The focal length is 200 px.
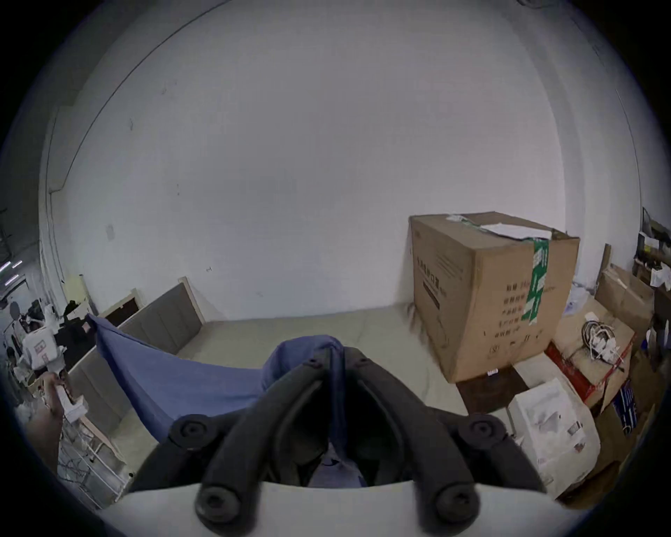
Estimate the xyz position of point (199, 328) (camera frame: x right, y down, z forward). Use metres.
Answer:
(-1.009, 0.442, 1.208)

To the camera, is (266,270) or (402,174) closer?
(402,174)

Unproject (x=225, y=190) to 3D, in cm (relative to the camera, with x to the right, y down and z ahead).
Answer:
(-62.5, -44.3, 96.1)

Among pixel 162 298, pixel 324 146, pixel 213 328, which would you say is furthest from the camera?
pixel 213 328

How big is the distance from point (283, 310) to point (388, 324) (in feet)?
2.128

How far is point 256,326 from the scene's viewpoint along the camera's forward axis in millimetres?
1158

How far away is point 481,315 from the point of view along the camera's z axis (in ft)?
1.476

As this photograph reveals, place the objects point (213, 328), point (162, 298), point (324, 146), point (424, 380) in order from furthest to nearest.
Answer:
point (213, 328)
point (162, 298)
point (324, 146)
point (424, 380)

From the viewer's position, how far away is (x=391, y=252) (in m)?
1.031

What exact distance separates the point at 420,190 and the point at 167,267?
179.7 centimetres

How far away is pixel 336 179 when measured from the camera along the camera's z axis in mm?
917

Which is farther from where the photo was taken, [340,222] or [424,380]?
[340,222]

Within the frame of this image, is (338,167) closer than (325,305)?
Yes

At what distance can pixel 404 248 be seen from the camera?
101.7 cm

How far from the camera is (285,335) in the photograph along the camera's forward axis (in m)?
1.029

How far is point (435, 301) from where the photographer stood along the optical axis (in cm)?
72.3

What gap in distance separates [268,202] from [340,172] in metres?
0.407

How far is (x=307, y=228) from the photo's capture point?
3.327ft

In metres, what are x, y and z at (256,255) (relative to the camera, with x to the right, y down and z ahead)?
(-0.457, -0.078, 1.089)

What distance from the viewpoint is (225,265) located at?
3.700 feet

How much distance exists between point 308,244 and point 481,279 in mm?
829

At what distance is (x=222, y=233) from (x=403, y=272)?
3.549 feet

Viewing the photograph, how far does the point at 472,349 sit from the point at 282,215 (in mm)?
1023
